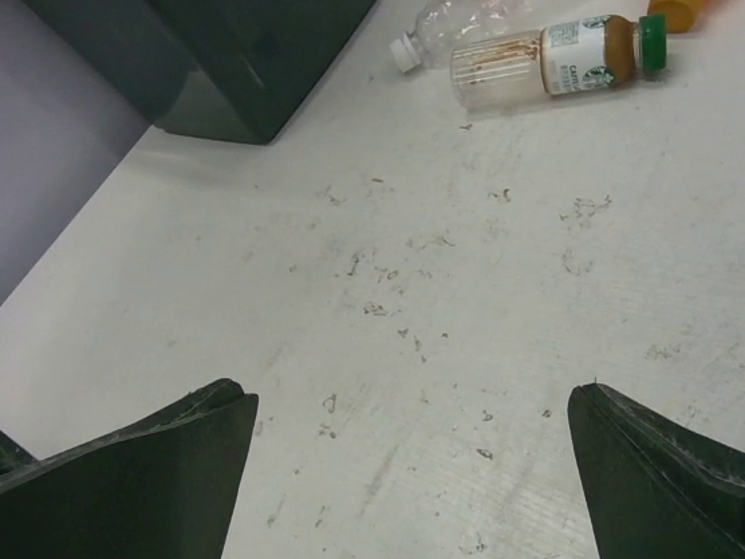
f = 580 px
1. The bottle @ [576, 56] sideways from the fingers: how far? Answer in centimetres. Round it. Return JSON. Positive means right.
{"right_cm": 12}
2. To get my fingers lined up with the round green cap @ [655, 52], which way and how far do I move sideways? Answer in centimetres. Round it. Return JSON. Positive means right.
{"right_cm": 18}
